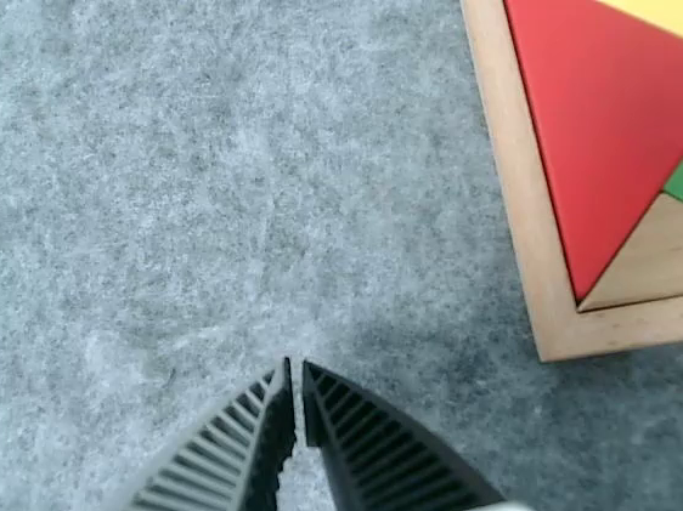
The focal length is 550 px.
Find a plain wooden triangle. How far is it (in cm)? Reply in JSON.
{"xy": [681, 251], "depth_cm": 12.2}
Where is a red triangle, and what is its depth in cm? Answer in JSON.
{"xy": [624, 94], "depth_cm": 13.0}
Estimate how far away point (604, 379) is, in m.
0.128
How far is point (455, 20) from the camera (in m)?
0.153
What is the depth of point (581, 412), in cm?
12.8
